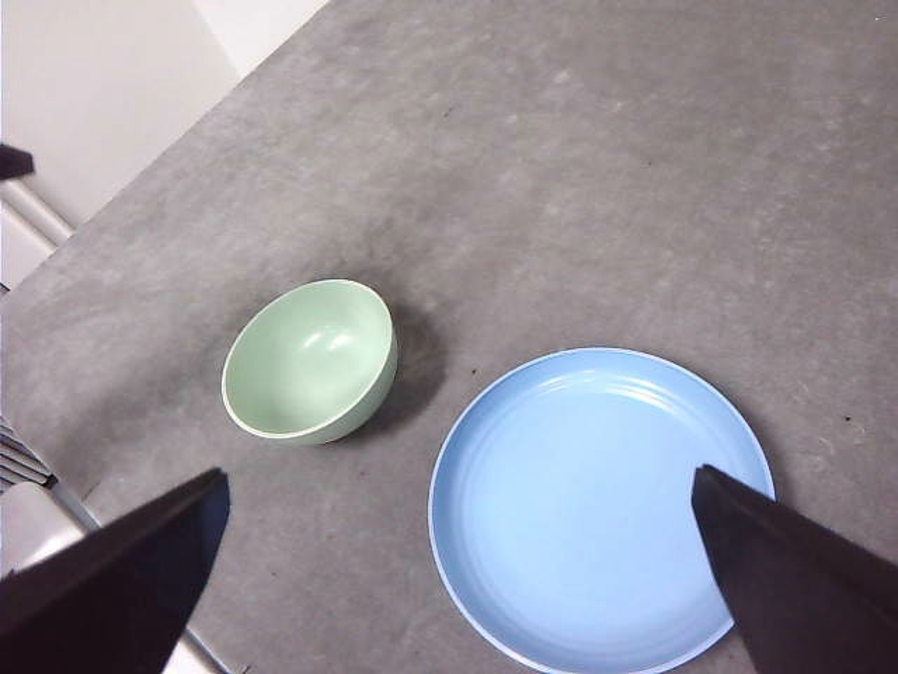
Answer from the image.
> Determine if the end effector, advanced 0.61 m along its pointing direction, would still be short of the green bowl at x=310, y=360. Write 1 for yes and 0 for no.
0
> how much to move the arm left or right and up or down so it lines up with the blue plate at x=597, y=507
Measure in metres. Leave out the unit. Use signs: + is right and up.
0.084, -0.168
> Which way is the green bowl at x=310, y=360 from the gripper, left or right?
left
> how far ahead of the gripper tips is the blue plate at x=597, y=507 along its axis
Measure in metres. Leave out the unit.
0.220
